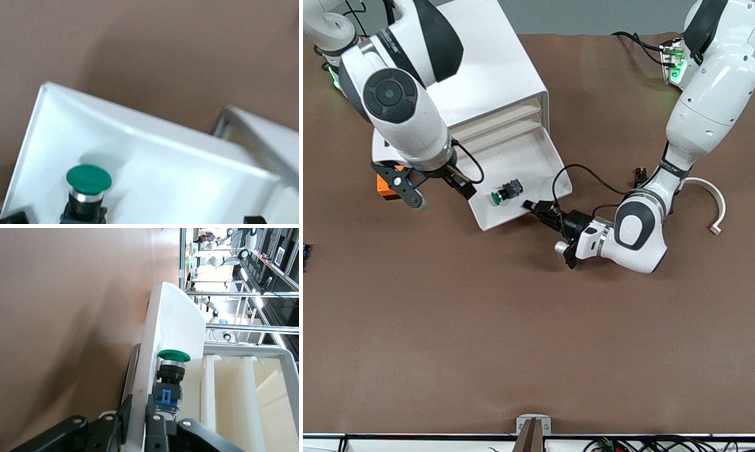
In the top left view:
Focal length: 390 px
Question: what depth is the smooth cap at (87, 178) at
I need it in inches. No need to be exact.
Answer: 12

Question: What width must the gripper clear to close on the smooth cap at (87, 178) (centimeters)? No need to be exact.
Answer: 4

